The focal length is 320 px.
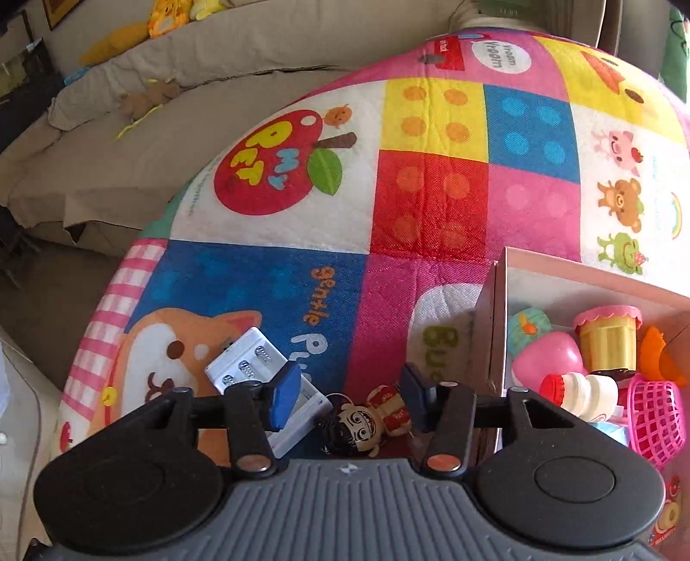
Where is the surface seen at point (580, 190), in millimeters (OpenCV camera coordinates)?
(223, -98, 239)

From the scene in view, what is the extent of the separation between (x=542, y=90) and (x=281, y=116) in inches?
11.23

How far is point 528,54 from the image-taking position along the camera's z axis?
0.255m

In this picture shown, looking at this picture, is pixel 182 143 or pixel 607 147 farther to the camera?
pixel 182 143

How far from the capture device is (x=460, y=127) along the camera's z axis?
10.07 inches

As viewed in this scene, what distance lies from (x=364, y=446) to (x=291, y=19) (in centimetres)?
109.8

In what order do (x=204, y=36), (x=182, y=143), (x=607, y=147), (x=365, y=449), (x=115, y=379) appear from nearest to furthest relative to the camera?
1. (x=365, y=449)
2. (x=115, y=379)
3. (x=607, y=147)
4. (x=182, y=143)
5. (x=204, y=36)

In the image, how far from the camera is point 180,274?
0.266 meters

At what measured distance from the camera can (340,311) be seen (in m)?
0.235

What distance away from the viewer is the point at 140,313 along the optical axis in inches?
9.61

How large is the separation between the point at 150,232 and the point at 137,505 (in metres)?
0.329

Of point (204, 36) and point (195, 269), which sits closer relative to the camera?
point (195, 269)

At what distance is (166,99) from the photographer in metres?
0.900

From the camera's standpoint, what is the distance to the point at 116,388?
20.4 cm

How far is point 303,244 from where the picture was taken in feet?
0.889

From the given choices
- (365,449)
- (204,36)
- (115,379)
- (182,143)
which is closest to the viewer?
(365,449)

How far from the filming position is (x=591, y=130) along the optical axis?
23.2 centimetres

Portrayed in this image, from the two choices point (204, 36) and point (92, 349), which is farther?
point (204, 36)

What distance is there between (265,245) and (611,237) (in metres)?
0.336

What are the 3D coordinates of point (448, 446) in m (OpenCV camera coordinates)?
(0.022, 0.033, 0.062)

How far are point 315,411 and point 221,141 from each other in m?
0.631

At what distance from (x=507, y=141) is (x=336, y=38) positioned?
0.813 meters

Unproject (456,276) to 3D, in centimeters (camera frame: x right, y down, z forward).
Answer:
(8.5, -1.3, 24.4)
